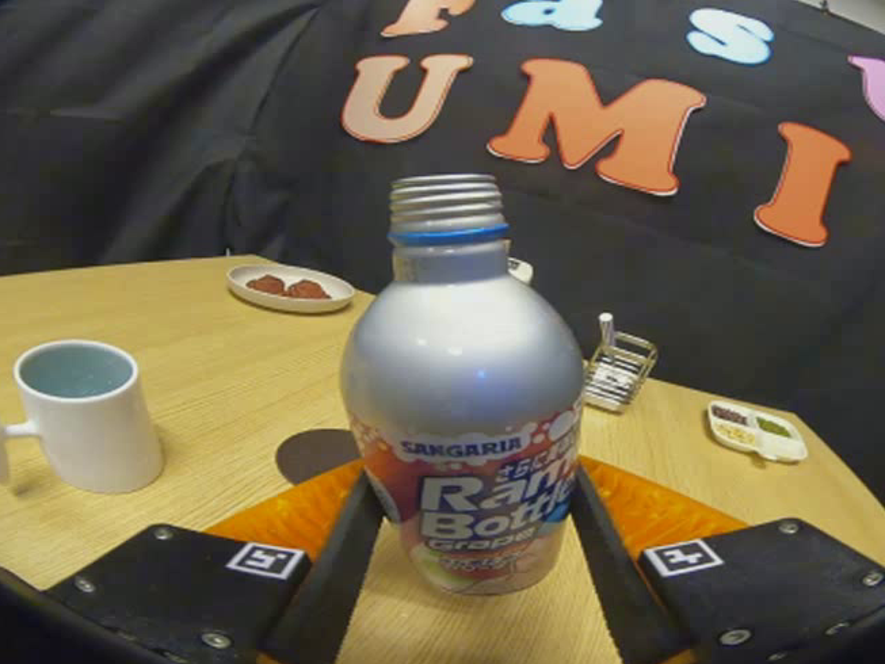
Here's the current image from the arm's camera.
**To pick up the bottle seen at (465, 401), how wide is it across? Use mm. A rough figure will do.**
58 mm

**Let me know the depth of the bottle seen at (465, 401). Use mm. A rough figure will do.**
91 mm

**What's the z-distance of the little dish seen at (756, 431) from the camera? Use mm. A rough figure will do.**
489 mm

